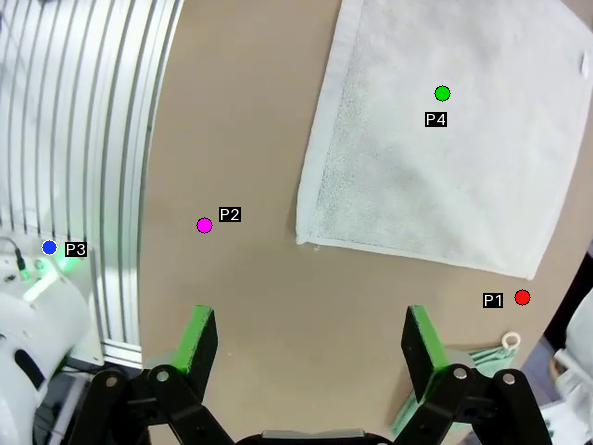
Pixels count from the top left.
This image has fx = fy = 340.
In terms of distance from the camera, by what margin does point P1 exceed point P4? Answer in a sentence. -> The difference in camera distance, point P1 minus point P4, is 11.7cm.
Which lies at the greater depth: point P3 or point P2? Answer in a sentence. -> Between point P2 and point P3, the one that lies farther from the camera is point P3.
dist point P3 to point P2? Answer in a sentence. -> The actual distance between point P3 and point P2 is close to 31.4cm.
